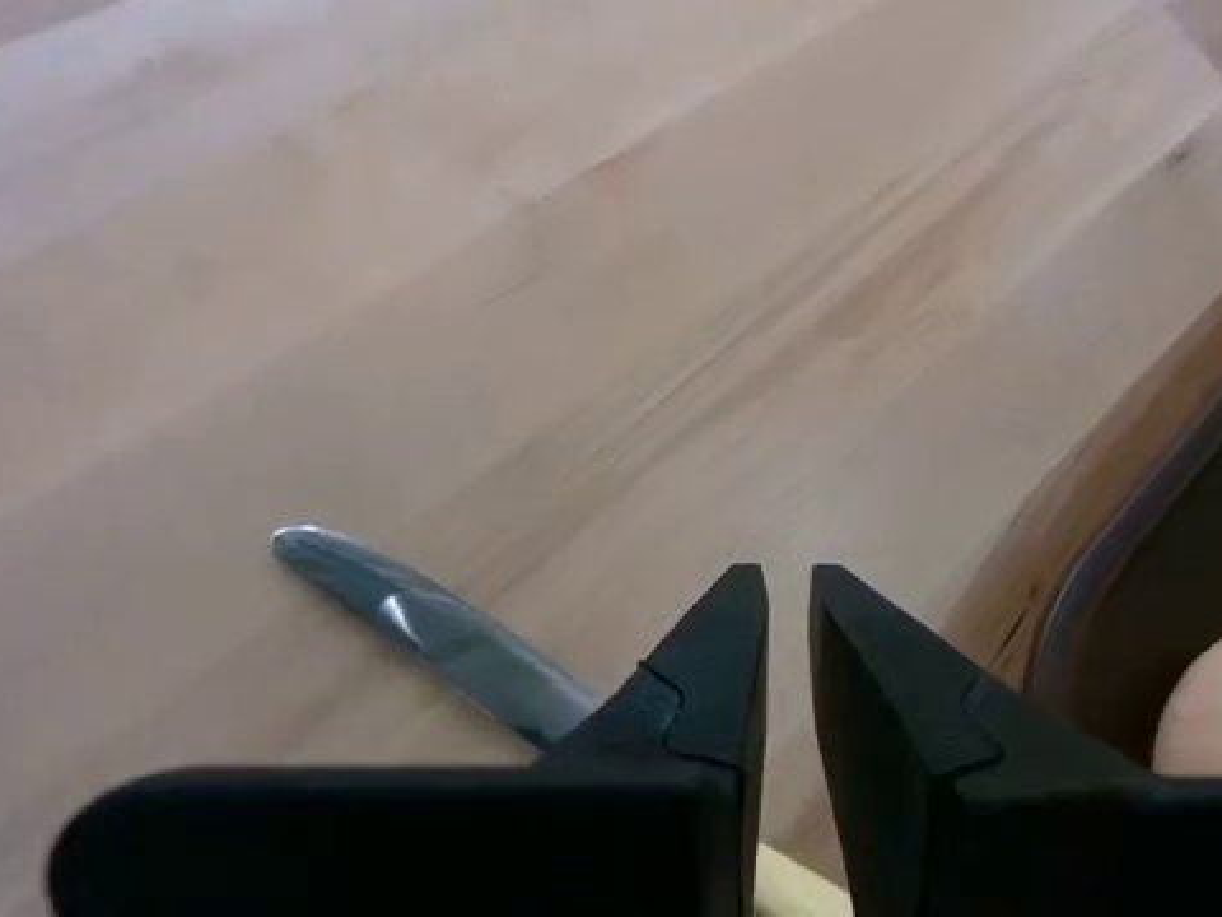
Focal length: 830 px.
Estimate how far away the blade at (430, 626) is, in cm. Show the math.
Physical span ≈ 1.3 cm
Opposite edges: (413, 651), (453, 595)
Span in pixels = sqrt((453 - 413)^2 + (651 - 595)^2) = 69 px
Distance from the camera = focal length * physical span / span in pixels = 830 * 1.3 / 69 = 15.6 cm
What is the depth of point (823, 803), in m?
0.180
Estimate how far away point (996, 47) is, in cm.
25.1
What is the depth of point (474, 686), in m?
0.167
